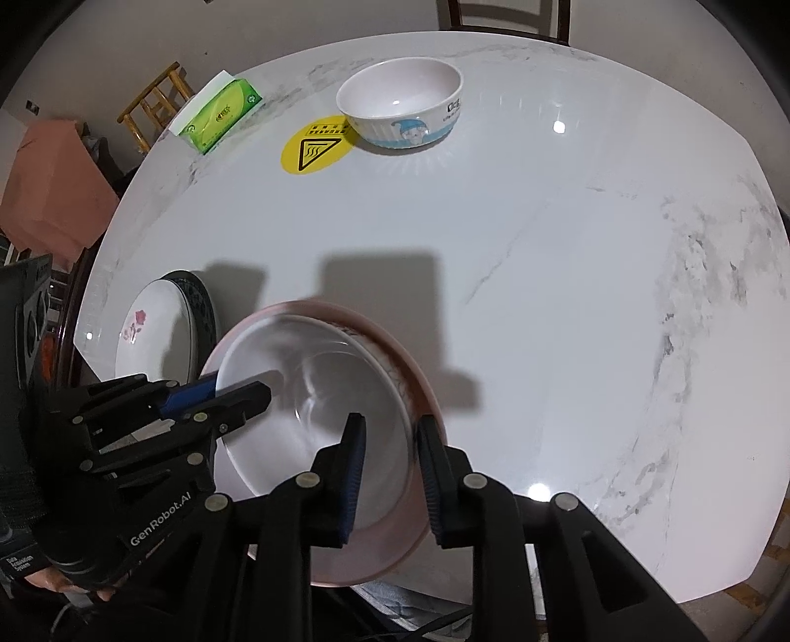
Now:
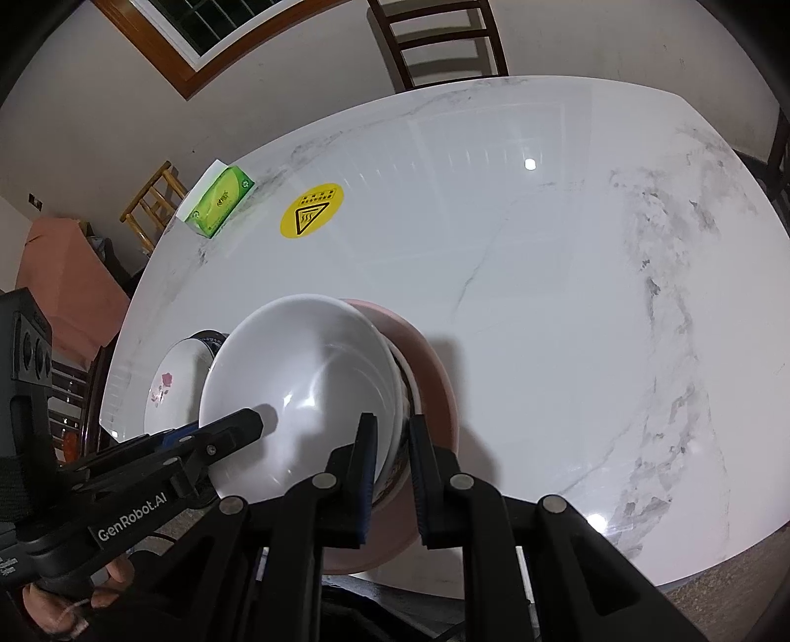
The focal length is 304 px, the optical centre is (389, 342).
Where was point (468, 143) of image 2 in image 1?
[516, 110]
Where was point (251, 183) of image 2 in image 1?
[258, 98]
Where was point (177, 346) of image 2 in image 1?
[152, 284]
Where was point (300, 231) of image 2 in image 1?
[302, 166]
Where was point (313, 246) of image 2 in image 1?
[315, 187]
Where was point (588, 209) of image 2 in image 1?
[630, 232]
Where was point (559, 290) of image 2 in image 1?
[576, 317]
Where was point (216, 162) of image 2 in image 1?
[222, 72]
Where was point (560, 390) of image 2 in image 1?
[546, 425]
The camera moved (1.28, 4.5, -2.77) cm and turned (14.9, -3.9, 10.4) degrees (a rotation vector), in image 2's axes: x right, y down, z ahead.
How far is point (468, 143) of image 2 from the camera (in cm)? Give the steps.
Match in image 1: (516, 110)
Lens distortion: too large to triangulate
Estimated depth ≈ 30.6 cm
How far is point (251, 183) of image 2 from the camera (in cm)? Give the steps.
Match in image 1: (258, 98)
Lens distortion: too large to triangulate
Estimated depth ≈ 46.6 cm
